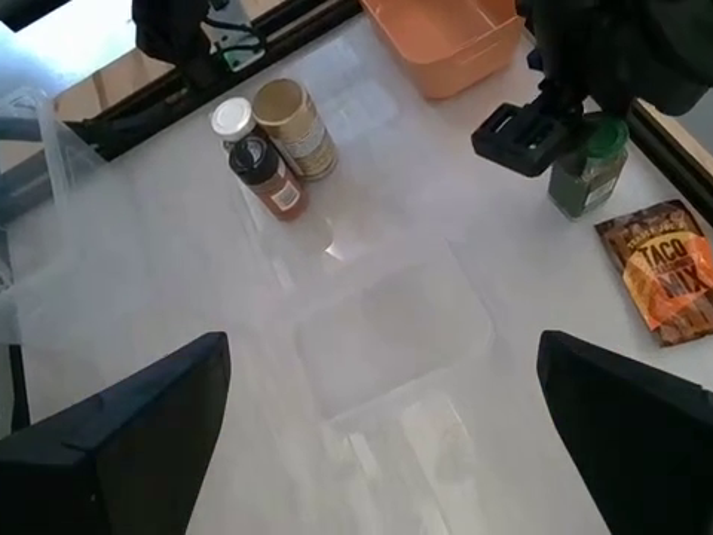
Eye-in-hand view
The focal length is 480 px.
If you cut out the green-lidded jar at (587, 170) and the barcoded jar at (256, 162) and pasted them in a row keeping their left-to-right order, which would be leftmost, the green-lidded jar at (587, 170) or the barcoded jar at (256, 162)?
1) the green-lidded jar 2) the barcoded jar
2
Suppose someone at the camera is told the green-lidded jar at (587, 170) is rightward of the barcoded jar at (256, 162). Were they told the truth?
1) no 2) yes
2
